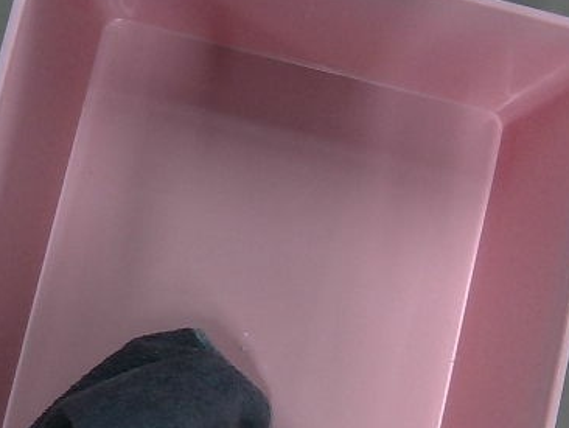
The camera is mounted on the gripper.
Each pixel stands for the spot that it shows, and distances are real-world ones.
distance from the point at column 14, row 406 to the point at column 143, row 273 - 0.10 m
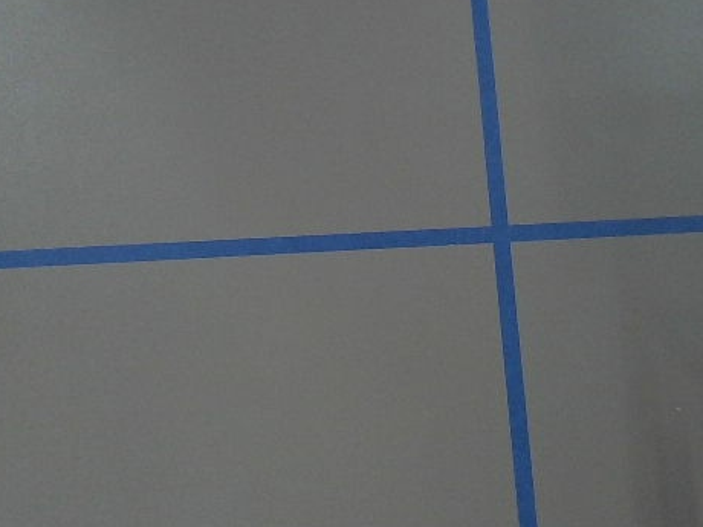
distance from the point at column 523, row 384 to the point at column 269, row 275 - 0.16 m
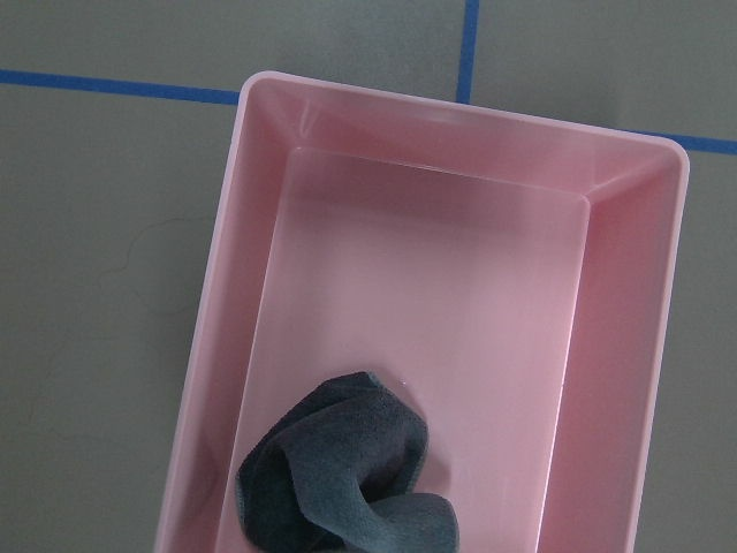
distance from the point at column 674, row 222 to the point at column 378, row 29 - 0.25 m
